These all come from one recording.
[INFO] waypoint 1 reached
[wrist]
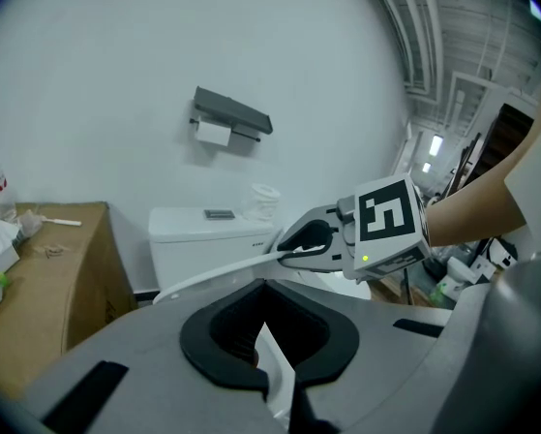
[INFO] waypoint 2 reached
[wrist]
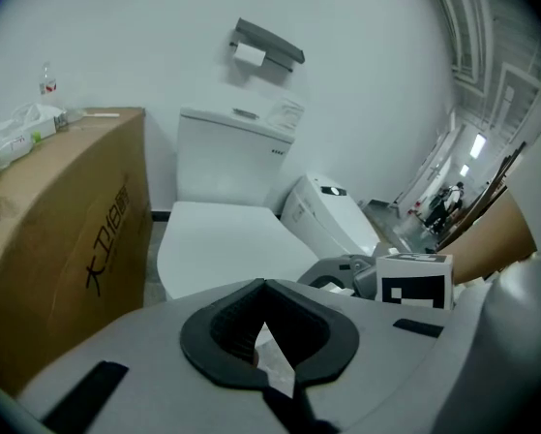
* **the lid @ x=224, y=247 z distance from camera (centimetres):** 39.4
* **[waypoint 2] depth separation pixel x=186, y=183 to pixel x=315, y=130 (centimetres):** 31.9
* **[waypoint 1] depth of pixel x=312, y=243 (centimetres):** 24.9
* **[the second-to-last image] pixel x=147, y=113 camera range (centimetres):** 29.9
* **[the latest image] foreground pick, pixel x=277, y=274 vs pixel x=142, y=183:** pixel x=277, y=274
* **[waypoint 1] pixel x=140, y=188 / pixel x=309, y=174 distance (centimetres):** 85.6
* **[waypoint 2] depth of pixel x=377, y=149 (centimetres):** 103.2
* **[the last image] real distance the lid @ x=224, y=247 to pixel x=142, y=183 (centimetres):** 51.3
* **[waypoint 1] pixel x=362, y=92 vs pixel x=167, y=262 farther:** pixel x=362, y=92
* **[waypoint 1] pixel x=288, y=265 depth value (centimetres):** 21.4
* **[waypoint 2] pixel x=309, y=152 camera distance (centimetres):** 83.4
